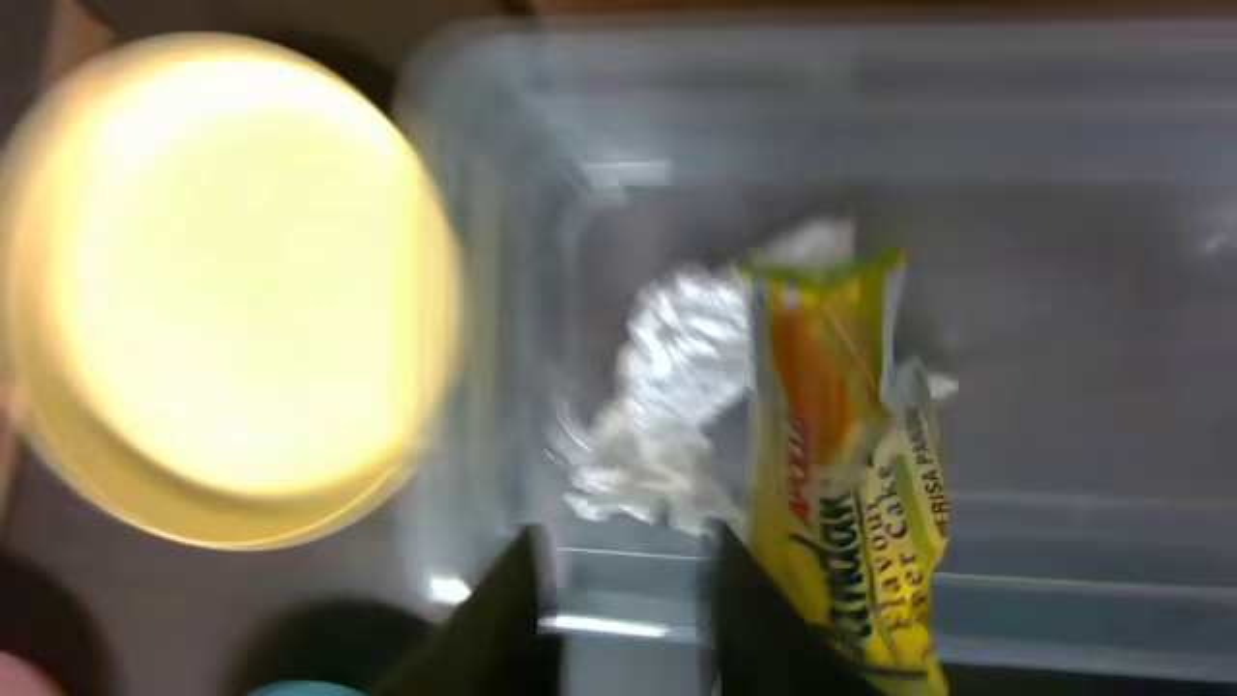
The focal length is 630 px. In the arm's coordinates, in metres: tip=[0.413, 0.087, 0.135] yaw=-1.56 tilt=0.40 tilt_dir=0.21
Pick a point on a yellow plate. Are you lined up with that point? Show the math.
Yellow plate: at (234, 263)
Where the gripper would land: (642, 441)
Offset right in the picture ≈ -0.162 m
Offset up in the picture ≈ 0.061 m
Picture right, in the arm's axes = (cos(yaw), sin(yaw)) = (cos(-1.56), sin(-1.56)) = (0.011, -1.000)
Picture up, in the arm's axes = (-sin(yaw), cos(yaw)) = (1.000, 0.011)
Move = offset right × picture right + offset up × picture up = -0.162 × (0.011, -1.000) + 0.061 × (1.000, 0.011) = (0.059, 0.163) m
Goal = tip + move = (0.413, 0.087) + (0.059, 0.163) = (0.472, 0.250) m
Distance to move = √(0.059² + 0.163²) = 0.173 m
Lined up (within 0.02 m)? 0.173 ≥ 0.02, so no
